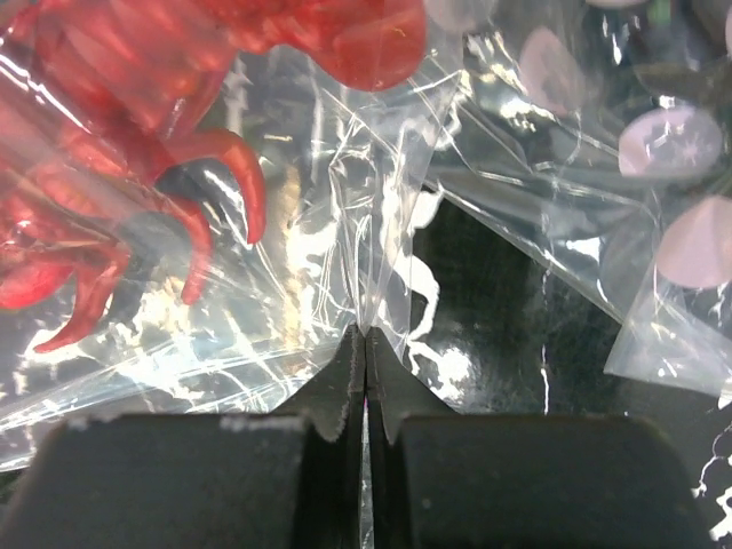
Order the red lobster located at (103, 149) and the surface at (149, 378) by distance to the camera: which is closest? red lobster located at (103, 149)
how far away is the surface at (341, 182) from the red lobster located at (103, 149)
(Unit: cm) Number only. 9.5
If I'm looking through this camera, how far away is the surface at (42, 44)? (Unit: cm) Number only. 16.4
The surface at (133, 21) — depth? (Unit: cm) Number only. 15.9
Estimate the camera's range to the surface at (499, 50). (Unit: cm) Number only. 15.3
